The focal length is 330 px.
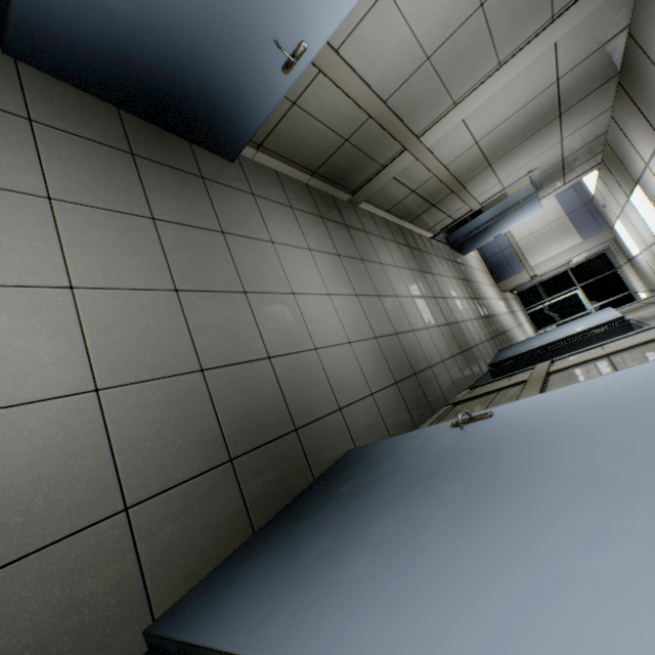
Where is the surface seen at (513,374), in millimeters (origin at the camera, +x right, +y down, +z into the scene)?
(2366, 593, 4172)

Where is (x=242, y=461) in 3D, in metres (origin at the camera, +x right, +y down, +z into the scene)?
(-0.45, 0.71, 1.74)

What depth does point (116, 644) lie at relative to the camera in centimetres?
112

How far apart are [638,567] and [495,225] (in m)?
8.51

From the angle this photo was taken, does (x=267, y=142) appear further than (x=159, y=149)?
Yes

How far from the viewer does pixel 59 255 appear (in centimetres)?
153

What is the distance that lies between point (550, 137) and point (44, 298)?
6618 mm

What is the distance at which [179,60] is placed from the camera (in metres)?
2.03

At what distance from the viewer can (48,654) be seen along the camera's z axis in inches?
39.7

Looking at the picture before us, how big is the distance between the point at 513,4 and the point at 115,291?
3.80m

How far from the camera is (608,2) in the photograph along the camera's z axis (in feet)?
10.2

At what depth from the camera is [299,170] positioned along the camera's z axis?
141 inches

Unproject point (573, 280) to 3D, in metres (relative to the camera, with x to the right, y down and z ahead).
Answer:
(9.54, -1.80, 12.69)

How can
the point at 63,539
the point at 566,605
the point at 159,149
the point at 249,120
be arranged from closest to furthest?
1. the point at 566,605
2. the point at 63,539
3. the point at 159,149
4. the point at 249,120

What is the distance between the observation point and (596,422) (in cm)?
110

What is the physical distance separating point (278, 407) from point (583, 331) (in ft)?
17.4

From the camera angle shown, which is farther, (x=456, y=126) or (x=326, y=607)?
(x=456, y=126)

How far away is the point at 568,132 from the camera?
5.19 meters

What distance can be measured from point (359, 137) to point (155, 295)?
2.81m

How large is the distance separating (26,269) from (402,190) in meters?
4.58

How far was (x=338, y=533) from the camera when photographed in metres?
1.18

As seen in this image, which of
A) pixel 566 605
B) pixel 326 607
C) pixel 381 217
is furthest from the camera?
pixel 381 217

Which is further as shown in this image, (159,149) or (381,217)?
(381,217)
